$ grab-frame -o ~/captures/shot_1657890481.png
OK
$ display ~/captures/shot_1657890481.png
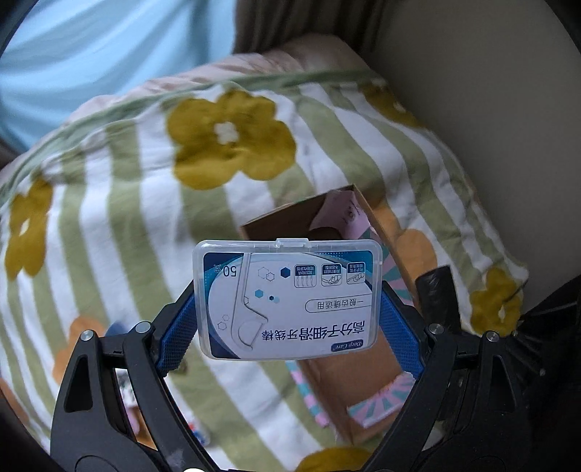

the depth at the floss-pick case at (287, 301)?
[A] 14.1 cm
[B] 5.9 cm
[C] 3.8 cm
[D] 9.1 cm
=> D
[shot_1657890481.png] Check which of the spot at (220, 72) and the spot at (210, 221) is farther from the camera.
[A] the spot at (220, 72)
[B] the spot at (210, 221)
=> A
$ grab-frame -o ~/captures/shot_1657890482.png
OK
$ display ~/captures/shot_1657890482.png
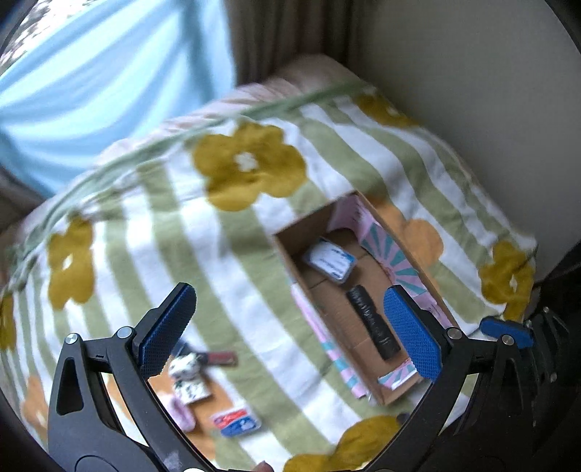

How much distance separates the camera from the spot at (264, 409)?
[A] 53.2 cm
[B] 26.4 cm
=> B
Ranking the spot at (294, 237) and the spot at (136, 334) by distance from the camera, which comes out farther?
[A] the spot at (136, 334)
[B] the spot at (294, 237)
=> B
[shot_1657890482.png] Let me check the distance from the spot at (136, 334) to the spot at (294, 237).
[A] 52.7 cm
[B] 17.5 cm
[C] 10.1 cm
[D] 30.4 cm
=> D
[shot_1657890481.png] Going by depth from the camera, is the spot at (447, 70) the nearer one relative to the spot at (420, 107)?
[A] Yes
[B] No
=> A
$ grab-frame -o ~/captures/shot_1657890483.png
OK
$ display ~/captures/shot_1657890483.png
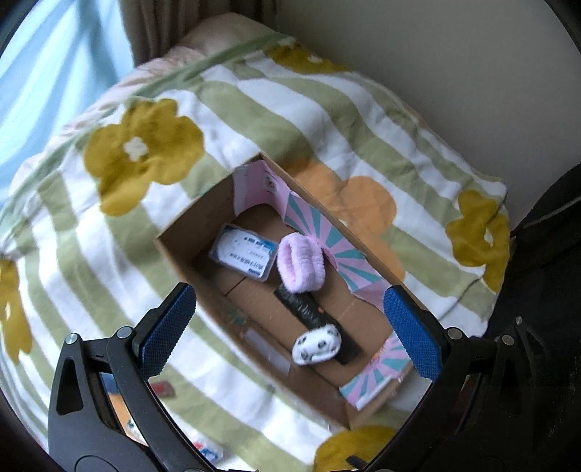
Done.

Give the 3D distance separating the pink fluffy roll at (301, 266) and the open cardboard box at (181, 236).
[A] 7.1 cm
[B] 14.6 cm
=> B
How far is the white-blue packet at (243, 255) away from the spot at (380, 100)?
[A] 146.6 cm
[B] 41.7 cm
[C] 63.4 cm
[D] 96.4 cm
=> B
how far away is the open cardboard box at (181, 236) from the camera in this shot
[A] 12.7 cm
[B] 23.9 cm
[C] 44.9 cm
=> B
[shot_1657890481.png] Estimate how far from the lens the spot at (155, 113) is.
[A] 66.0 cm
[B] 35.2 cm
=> B
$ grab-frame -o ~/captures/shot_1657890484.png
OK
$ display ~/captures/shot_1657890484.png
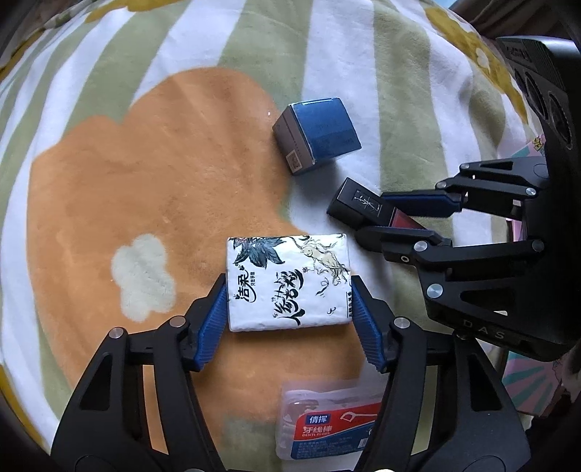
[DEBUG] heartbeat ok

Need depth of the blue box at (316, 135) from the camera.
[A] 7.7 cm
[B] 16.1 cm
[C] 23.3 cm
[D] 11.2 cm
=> D
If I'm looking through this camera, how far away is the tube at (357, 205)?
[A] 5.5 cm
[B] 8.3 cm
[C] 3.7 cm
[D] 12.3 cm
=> D
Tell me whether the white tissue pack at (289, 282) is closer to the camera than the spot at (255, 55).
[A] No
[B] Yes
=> B
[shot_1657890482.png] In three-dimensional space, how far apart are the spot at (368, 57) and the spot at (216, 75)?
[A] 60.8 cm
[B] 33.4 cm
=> A
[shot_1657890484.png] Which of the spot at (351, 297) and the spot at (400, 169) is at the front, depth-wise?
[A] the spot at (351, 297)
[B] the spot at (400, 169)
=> A
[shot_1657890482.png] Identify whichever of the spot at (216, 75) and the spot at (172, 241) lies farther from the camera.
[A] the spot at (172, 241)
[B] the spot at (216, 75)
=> B
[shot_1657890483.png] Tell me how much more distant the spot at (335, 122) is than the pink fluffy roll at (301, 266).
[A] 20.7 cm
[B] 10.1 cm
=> B
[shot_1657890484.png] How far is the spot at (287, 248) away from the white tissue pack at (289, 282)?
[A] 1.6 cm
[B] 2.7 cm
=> A
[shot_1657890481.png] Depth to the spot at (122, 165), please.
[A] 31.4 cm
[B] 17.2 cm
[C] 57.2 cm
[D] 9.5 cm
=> A
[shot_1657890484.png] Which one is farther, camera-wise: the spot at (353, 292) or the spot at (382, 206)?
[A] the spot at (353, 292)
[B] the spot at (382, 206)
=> B
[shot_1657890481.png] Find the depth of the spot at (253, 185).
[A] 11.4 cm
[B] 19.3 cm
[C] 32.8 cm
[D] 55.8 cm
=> C
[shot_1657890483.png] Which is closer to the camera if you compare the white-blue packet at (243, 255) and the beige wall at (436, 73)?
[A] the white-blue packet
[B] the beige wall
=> A
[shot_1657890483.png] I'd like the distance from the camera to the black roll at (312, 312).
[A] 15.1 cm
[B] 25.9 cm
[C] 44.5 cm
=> B
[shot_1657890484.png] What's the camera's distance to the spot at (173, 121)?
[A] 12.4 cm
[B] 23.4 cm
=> A
